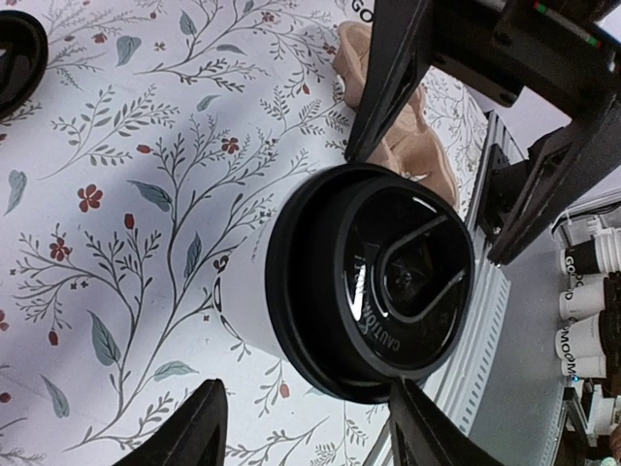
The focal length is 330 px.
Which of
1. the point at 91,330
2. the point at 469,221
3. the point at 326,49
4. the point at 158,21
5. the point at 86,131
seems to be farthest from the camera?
the point at 469,221

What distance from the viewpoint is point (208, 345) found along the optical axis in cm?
18.6

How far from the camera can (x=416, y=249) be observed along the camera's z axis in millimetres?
118

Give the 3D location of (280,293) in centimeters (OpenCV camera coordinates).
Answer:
(-0.8, 1.9, 9.6)

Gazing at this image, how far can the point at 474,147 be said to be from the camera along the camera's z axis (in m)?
0.452

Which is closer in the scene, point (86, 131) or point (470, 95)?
point (86, 131)

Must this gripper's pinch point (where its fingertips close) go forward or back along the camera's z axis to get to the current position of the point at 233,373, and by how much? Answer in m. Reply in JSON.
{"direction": "forward", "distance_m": 0.096}

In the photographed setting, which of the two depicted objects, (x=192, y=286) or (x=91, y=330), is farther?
(x=192, y=286)

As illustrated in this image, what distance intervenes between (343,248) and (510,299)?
1.399ft

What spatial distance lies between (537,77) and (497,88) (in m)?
0.022

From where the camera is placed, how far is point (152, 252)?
18.2cm

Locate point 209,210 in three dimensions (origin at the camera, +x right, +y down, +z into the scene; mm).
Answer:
(-64, -12, 209)

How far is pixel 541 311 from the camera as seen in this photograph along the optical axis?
47.0cm

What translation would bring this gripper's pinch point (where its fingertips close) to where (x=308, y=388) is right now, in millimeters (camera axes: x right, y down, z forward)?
(0, 61, 120)

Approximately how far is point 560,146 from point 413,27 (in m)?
0.082

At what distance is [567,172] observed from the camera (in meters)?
0.093

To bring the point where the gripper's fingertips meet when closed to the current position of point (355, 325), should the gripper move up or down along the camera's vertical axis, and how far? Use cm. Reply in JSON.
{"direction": "up", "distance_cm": 2.4}

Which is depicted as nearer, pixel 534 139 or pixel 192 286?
pixel 192 286

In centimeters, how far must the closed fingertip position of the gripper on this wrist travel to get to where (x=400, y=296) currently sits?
4.5

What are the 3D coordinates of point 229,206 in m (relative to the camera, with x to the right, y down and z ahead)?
(-0.053, -0.015, 0.217)

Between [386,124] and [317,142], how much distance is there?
0.138 metres

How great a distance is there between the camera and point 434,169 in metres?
0.304

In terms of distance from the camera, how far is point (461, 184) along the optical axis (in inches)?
15.55

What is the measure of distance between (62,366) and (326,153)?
0.814 feet

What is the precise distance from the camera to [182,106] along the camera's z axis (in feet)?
0.704

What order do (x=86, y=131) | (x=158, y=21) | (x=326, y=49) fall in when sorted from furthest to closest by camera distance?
(x=326, y=49) > (x=158, y=21) > (x=86, y=131)

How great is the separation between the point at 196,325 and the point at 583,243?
777mm
